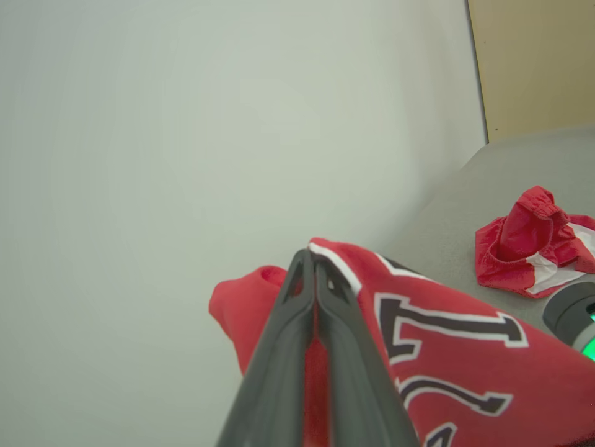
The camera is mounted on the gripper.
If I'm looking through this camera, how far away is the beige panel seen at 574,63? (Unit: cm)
146.7
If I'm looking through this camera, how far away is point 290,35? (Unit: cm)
86.0
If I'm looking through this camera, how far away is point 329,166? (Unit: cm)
97.0
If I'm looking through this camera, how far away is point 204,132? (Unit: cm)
71.4
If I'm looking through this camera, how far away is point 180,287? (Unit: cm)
68.8
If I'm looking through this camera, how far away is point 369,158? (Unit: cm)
109.8
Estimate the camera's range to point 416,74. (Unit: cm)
128.8
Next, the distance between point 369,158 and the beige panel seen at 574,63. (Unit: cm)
140.0
